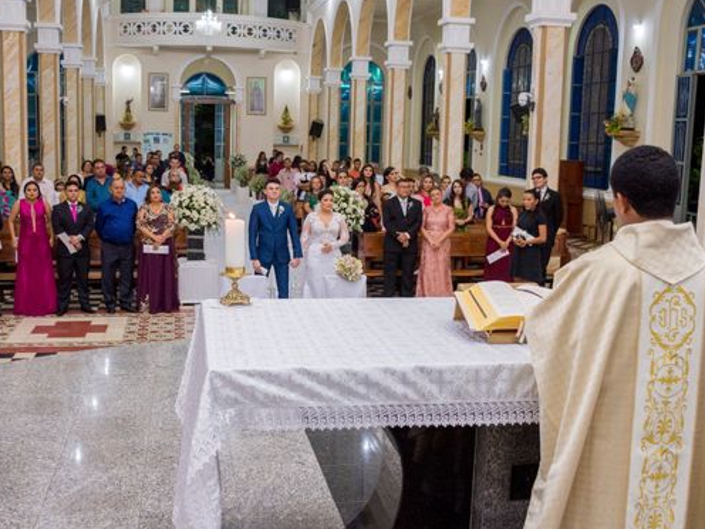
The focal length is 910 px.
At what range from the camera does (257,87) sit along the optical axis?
3138 cm

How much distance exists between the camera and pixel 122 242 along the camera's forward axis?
34.9 ft

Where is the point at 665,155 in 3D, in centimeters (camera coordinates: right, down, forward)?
(100, -35, 292)

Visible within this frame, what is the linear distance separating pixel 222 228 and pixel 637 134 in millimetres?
8021

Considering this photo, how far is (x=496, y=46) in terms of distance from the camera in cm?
2246

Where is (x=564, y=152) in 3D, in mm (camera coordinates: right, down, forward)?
(4475, -2351, 19198)

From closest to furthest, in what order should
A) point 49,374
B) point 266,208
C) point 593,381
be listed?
1. point 593,381
2. point 49,374
3. point 266,208

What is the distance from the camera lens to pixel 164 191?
43.9ft

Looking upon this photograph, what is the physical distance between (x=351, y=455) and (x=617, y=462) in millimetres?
2504

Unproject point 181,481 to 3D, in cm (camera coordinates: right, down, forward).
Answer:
(-62, 79, 329)

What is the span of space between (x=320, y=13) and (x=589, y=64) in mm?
12559

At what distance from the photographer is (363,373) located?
3131mm

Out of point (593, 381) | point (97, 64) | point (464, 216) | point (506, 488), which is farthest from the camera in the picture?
point (97, 64)

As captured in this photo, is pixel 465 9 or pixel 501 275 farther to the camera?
pixel 465 9

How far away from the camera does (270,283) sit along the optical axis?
36.0ft

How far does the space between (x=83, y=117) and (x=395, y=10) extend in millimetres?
11434

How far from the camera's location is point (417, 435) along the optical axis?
358cm

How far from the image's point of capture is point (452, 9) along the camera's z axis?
1420 cm

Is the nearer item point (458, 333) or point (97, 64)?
point (458, 333)

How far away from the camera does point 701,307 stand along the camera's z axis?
303 centimetres

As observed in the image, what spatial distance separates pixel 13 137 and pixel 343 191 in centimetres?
596

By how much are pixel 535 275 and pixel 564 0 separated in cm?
341

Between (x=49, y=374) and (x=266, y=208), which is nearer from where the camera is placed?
(x=49, y=374)
